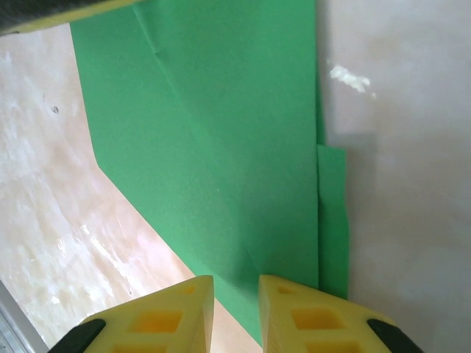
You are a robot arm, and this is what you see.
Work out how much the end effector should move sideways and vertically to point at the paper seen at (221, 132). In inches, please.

left by 0.2, then up by 1.8

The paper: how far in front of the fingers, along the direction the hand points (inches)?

0.7

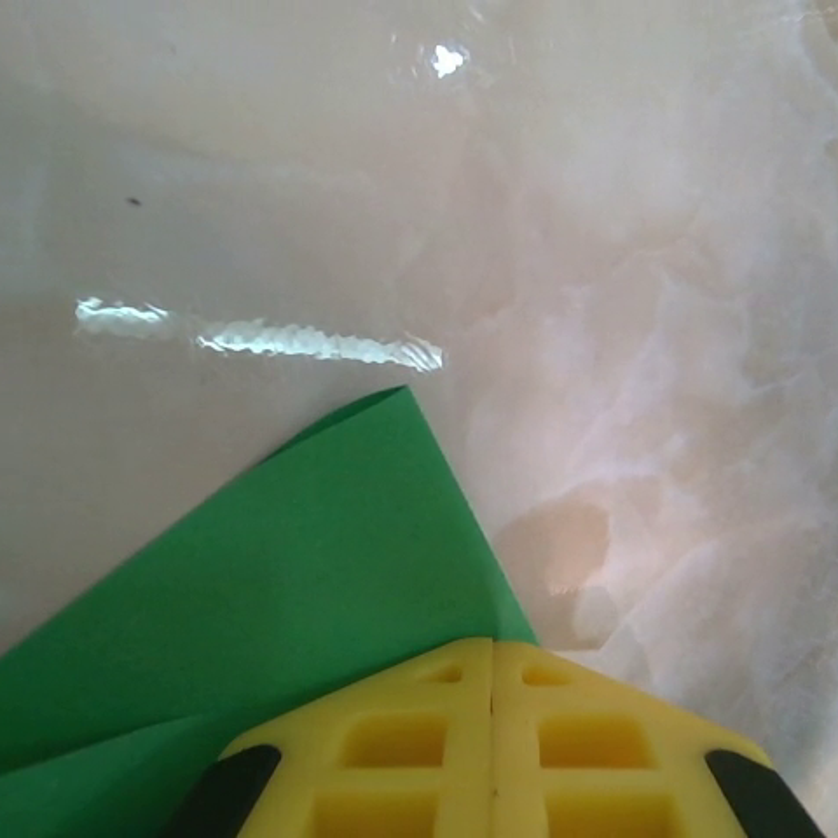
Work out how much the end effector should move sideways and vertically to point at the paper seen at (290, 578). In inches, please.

left by 0.8, then up by 1.1

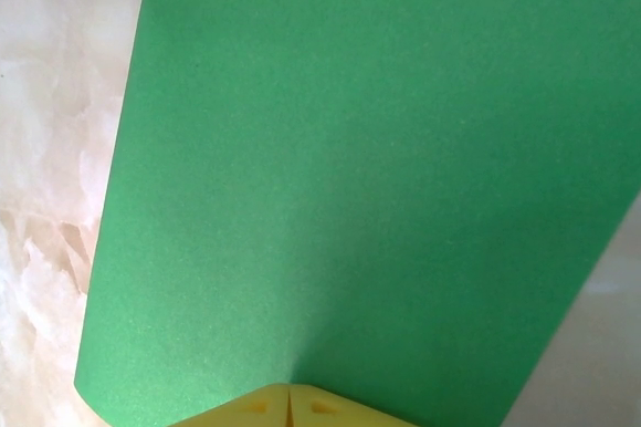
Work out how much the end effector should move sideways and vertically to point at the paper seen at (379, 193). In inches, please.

right by 0.6, then up by 1.9

